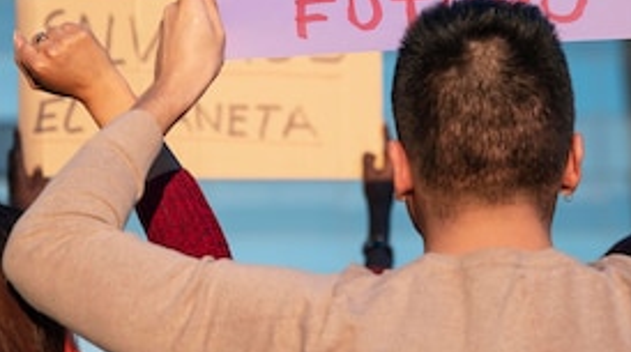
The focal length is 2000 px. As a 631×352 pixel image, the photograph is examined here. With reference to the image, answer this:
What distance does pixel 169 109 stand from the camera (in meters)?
2.63

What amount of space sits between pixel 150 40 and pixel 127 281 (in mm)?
4159

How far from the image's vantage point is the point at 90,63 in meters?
2.86

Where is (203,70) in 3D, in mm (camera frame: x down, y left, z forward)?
(-146, 154, 2750)

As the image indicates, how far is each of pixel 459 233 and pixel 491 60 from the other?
0.69 ft

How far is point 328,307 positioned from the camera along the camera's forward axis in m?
2.27

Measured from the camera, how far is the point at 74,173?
95.9 inches

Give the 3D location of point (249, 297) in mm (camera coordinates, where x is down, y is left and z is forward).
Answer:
(139, 75, 2278)

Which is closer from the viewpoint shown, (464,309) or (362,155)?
(464,309)

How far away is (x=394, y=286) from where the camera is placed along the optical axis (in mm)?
2296

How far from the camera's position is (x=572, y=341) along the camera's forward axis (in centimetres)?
225

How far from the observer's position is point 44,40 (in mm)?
2869

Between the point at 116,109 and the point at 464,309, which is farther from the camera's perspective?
the point at 116,109

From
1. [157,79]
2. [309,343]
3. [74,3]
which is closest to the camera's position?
[309,343]

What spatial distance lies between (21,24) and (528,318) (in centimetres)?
402

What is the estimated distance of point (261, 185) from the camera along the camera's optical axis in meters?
23.8

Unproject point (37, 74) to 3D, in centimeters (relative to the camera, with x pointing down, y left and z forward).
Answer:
(-15, 40, 288)

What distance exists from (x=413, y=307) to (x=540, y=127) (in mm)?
272

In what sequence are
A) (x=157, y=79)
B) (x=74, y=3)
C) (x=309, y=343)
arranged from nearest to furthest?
1. (x=309, y=343)
2. (x=157, y=79)
3. (x=74, y=3)

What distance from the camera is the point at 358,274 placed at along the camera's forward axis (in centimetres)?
235

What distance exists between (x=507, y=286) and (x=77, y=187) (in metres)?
0.53

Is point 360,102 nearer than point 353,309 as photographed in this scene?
No

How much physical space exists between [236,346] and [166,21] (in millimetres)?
694
